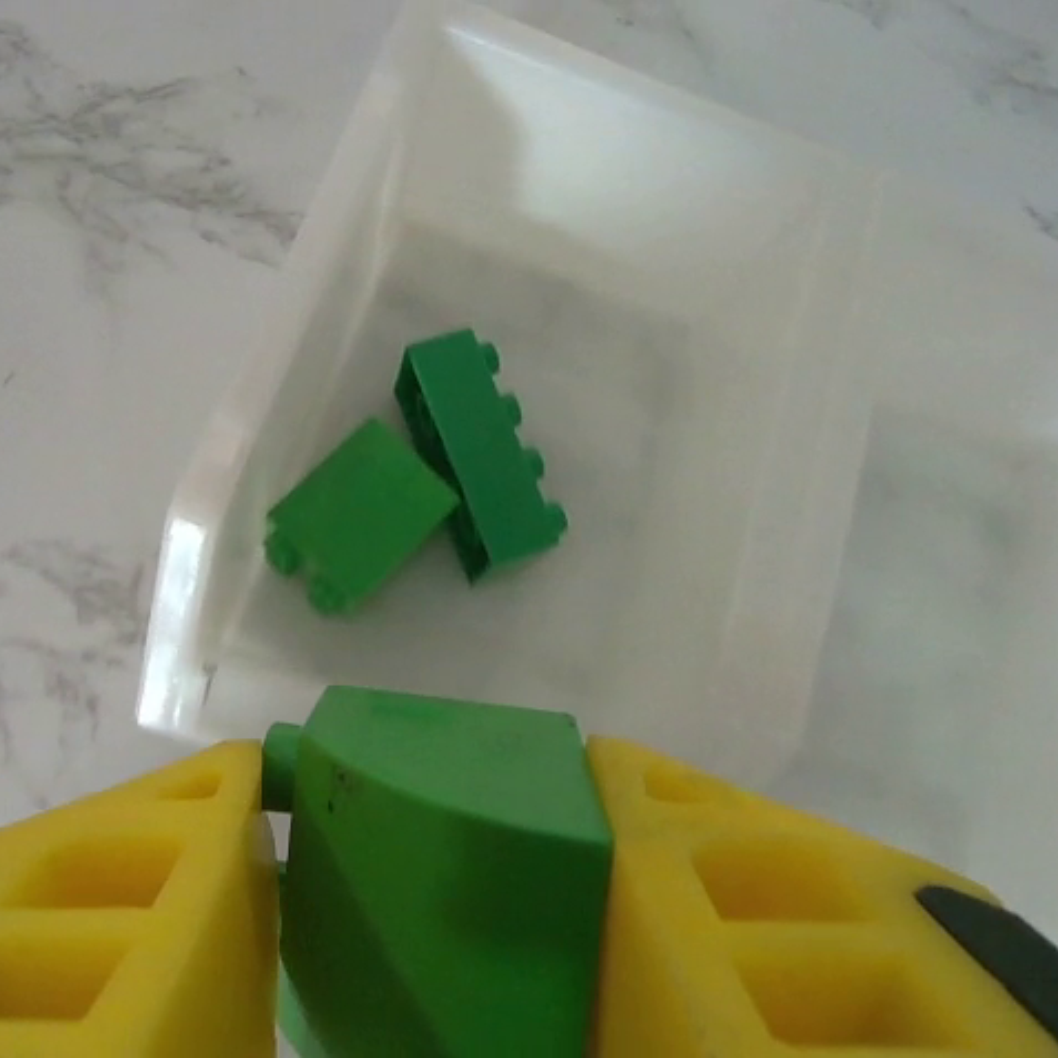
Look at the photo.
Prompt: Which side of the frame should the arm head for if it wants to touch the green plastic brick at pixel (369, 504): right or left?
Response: left

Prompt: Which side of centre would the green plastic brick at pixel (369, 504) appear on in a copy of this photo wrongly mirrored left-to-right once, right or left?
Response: right

